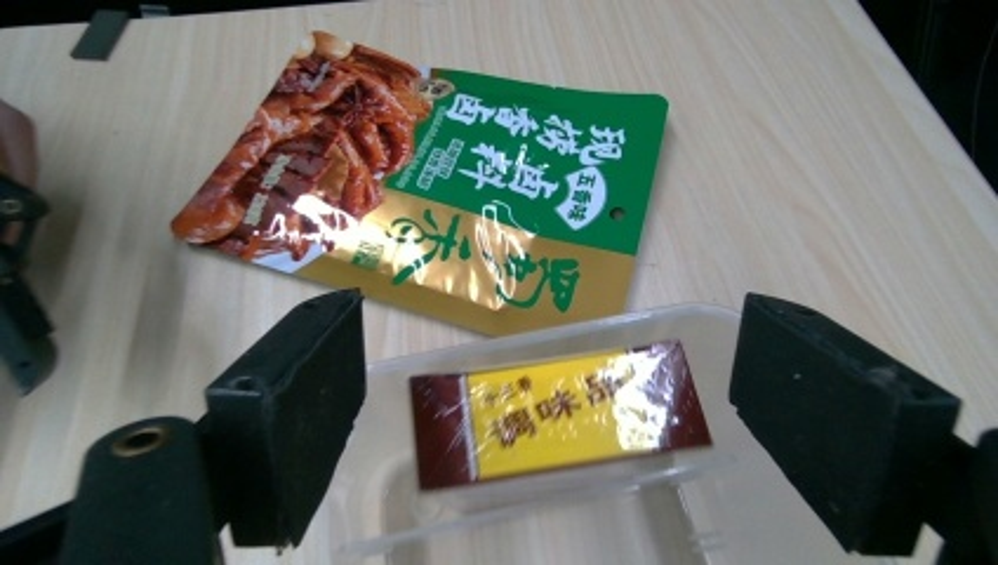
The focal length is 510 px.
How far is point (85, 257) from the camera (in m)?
0.259
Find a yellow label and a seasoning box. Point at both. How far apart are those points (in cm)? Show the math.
Yellow label: pixel (563, 413), depth ~ 10.3 cm
Seasoning box: pixel (519, 420), depth ~ 10.2 cm
Offset across the image ~ 0.9 cm
Depth offset = 10.3 - 10.2 = 0.1 cm
Total distance = sqrt(offset across the image**2 + depth offset**2) = sqrt(0.9**2 + 0.1**2) = 0.9 cm
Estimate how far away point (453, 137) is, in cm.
28.5
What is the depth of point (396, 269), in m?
0.253
